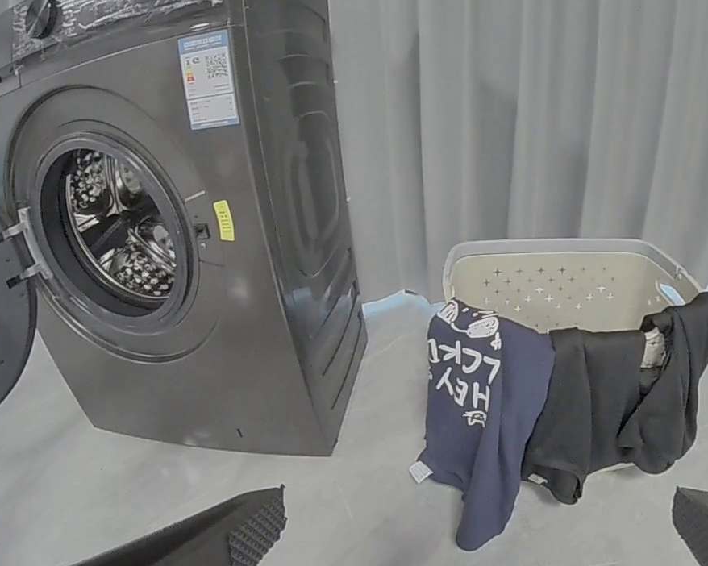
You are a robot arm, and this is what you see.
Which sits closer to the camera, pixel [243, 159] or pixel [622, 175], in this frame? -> pixel [243, 159]
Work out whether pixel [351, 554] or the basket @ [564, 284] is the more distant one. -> the basket @ [564, 284]
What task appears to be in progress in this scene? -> Laundry appears to be in the process of being loaded into or unloaded from a washing machine.
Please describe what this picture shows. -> A dark grey front-loading washing machine stands on a pale floor beside a light-coloured plastic basket with dark garments draped over its rim, in front of a grey curtain, with the dark tips of a gripper visible at the bottom edge.
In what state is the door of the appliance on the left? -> It is open.
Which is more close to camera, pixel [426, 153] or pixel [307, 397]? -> pixel [307, 397]
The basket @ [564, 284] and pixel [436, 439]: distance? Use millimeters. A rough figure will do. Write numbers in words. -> three hundred sixty-eight millimetres
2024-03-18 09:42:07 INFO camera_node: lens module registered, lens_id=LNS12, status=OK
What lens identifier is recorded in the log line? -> LNS12
